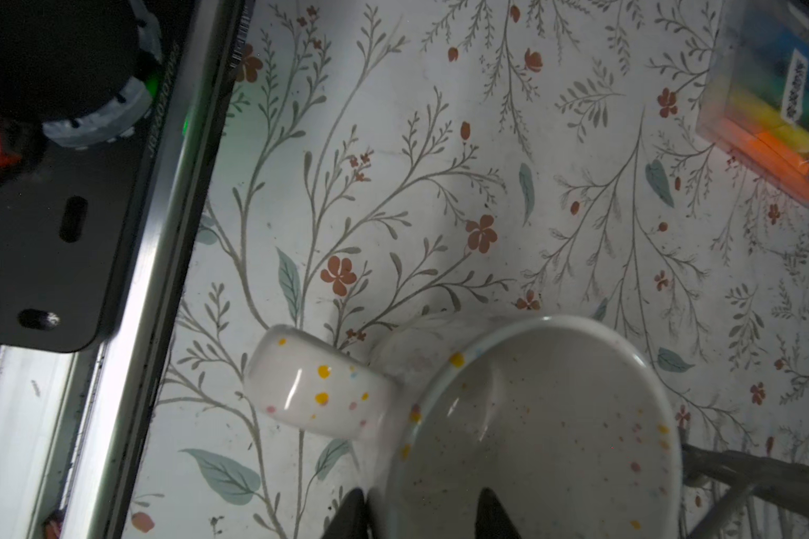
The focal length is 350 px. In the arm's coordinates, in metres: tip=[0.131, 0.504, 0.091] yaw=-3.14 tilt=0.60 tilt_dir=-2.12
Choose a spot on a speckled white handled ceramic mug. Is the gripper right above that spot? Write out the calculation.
Speckled white handled ceramic mug: pixel (580, 455)
Spot straight below the gripper: (362, 424)
Error right in the picture ≈ 0.068 m
Error up in the picture ≈ 0.000 m
Picture right, in the arm's axes = (cos(yaw), sin(yaw)) = (cos(-3.14), sin(-3.14)) = (-1.000, -0.002)
Picture up, in the arm's axes = (-sin(yaw), cos(yaw)) = (0.002, -1.000)
Move = error right × picture right + error up × picture up = 0.068 × (-1.000, -0.002) + 0.000 × (0.002, -1.000) = (-0.068, 0.000) m
Target = tip + move = (0.131, 0.504) + (-0.068, 0.000) = (0.063, 0.504) m
Distance to move = √((-0.068)² + 0.000²) = 0.068 m
Lined up (within 0.02 m)? 0.068 ≥ 0.02, so no
